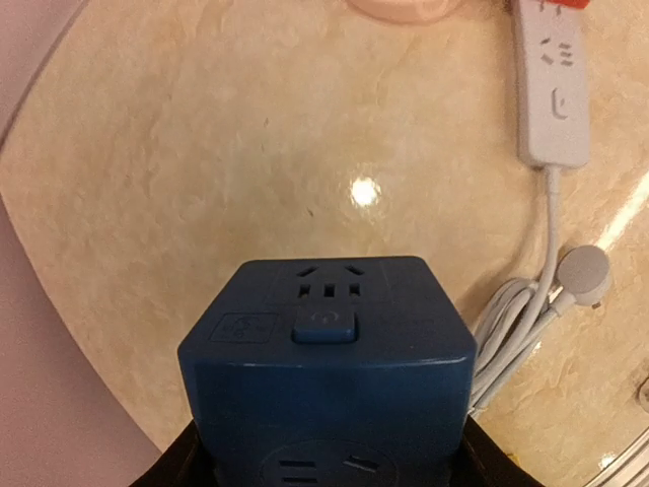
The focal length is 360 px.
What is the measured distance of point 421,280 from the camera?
0.315ft

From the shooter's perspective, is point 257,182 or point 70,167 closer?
point 257,182

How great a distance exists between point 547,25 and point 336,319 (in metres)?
0.230

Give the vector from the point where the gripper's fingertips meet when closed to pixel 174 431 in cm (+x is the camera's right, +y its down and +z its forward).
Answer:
(-14.0, 12.2, 18.5)

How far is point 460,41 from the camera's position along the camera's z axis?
8.20 inches

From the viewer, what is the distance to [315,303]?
84 millimetres

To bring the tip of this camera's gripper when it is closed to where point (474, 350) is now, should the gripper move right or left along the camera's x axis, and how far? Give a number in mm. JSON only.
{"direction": "right", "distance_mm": 27}

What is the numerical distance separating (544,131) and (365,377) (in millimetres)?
190

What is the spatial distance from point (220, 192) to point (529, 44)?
235mm

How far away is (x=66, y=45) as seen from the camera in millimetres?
291

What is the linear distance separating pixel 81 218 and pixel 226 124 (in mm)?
178

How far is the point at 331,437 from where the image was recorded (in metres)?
0.066

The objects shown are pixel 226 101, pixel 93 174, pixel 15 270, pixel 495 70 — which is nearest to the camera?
pixel 495 70

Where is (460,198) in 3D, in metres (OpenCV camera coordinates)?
(0.086, -0.029, 0.217)

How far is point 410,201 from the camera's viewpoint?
0.224 m

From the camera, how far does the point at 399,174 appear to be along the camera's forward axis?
224 millimetres

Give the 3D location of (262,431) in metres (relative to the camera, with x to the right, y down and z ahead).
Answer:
(-0.013, 0.039, 0.067)

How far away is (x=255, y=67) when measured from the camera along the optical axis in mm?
242

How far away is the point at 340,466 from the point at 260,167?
21.0cm

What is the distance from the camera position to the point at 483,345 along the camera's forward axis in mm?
194

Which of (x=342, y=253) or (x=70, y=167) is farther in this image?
(x=70, y=167)

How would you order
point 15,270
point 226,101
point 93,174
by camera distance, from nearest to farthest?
point 226,101 < point 93,174 < point 15,270

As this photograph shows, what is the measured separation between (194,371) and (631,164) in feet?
0.932

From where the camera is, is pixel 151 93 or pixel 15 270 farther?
pixel 15 270

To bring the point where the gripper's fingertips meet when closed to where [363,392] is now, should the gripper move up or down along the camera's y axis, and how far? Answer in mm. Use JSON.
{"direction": "up", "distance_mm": 23}

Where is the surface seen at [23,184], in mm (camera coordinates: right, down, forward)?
(-356, -71, 313)

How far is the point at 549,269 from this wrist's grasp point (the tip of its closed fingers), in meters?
0.160
